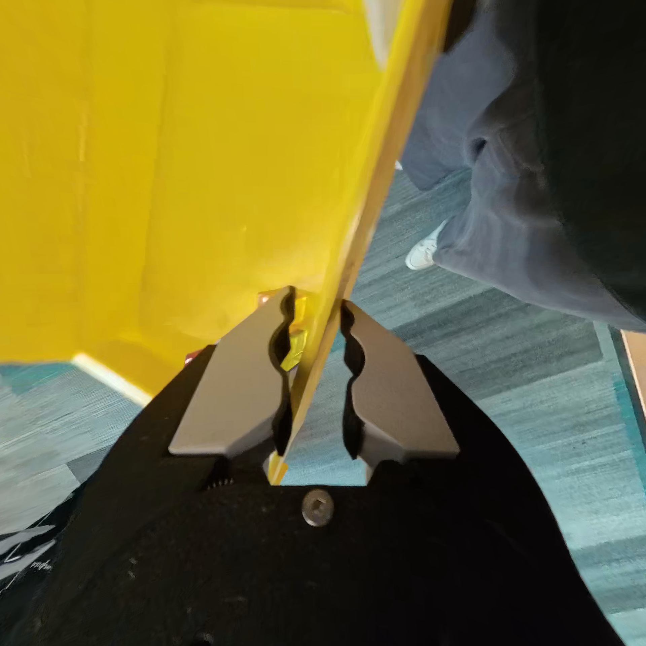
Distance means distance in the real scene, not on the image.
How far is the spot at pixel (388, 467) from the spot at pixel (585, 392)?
Around 1566 mm.
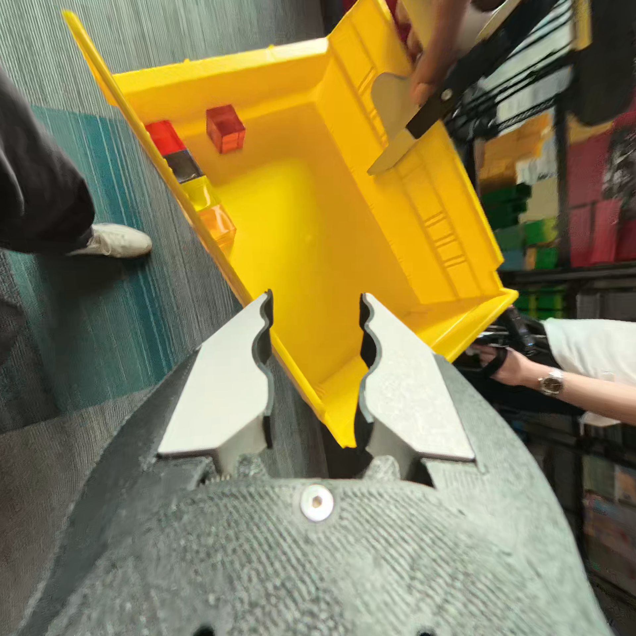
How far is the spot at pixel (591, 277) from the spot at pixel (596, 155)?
Around 785 mm.
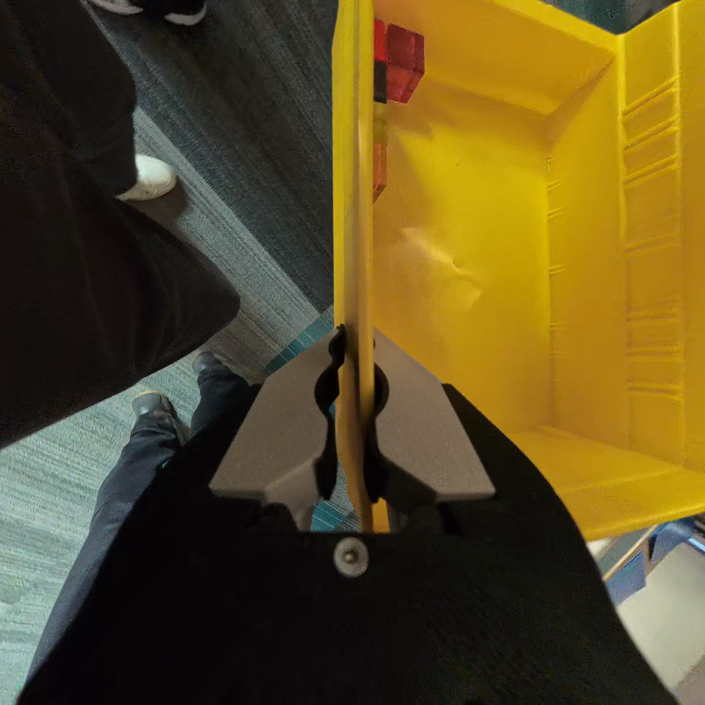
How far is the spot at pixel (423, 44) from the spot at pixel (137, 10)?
Around 957 mm.
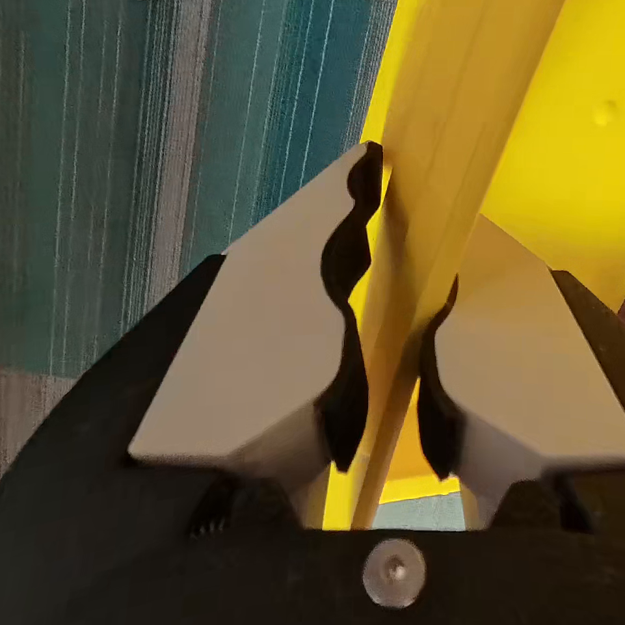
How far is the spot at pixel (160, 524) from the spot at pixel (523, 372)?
Around 49 mm.
